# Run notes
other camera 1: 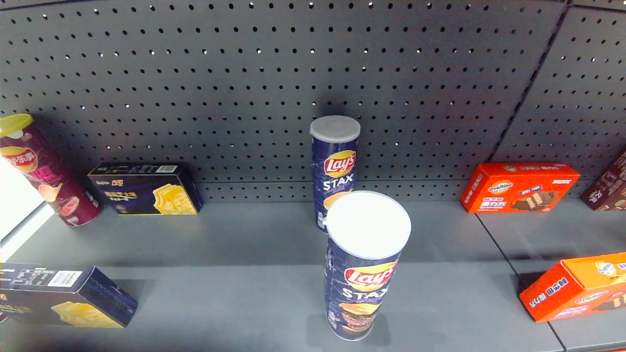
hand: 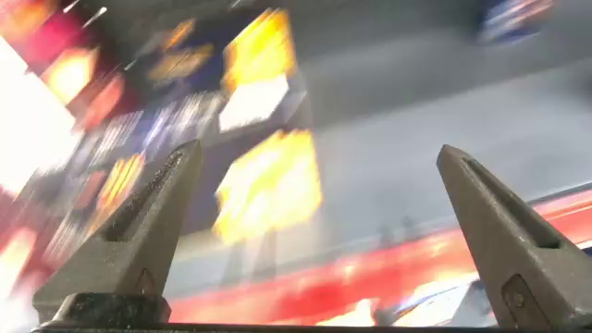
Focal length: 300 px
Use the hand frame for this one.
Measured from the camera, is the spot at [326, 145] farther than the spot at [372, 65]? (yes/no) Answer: no
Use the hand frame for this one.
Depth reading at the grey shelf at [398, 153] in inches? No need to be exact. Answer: 11
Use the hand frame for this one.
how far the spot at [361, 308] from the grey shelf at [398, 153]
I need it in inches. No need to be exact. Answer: 5
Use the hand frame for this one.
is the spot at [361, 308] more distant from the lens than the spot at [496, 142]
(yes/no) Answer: no
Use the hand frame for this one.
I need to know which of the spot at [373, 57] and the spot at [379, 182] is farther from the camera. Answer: spot at [373, 57]
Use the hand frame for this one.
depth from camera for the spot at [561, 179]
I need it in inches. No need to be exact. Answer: 9
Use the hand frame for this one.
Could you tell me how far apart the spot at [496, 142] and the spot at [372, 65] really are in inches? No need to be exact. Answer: 7
